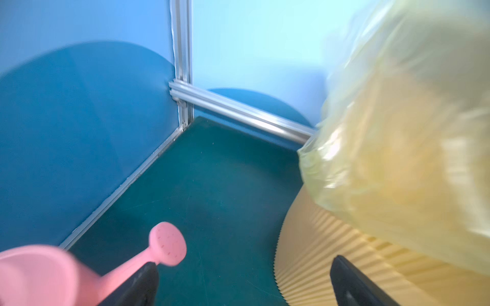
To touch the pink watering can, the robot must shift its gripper 5.8 in to the left, 1.5 in down and 0.9 in forward.
